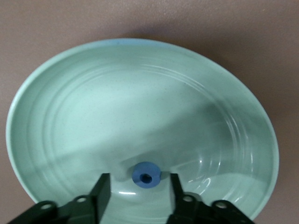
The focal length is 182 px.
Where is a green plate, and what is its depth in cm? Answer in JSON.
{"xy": [70, 116], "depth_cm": 14.1}
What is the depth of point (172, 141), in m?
0.14
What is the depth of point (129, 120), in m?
0.14
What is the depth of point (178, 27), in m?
0.11
